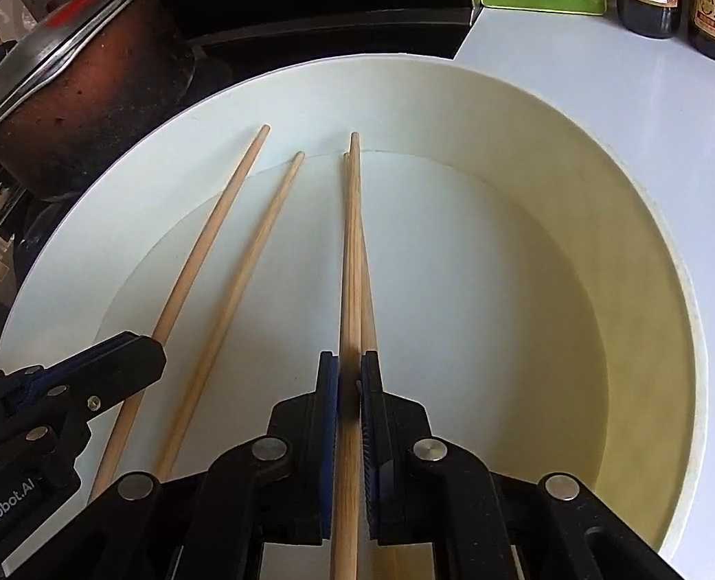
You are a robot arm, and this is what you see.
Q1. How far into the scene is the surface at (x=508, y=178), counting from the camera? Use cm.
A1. roughly 17.6 cm

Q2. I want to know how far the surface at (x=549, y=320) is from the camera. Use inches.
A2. roughly 6.0 in

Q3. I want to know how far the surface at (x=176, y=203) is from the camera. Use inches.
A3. roughly 9.3 in

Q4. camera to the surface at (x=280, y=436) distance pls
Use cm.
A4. roughly 8.5 cm

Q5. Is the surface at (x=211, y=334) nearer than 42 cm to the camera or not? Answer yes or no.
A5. yes

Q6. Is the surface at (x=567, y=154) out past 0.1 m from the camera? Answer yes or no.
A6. yes

